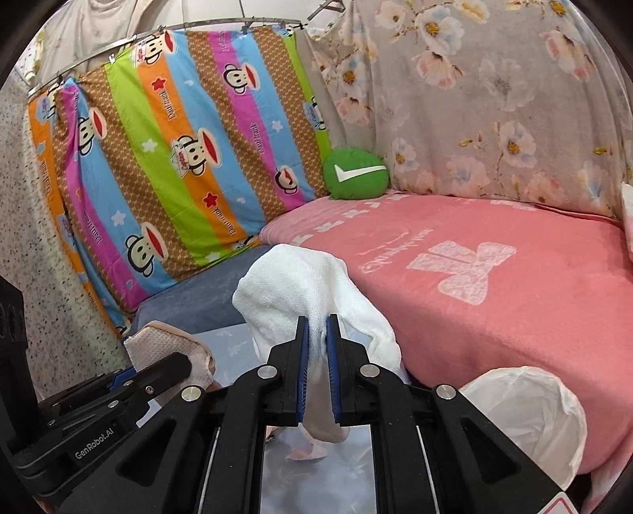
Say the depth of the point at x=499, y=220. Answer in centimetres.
63
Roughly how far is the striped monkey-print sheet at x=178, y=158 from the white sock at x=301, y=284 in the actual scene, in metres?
1.00
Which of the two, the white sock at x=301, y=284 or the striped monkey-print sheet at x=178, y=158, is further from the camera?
striped monkey-print sheet
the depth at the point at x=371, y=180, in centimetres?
121
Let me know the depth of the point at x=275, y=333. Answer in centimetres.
13
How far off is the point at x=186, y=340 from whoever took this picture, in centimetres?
14
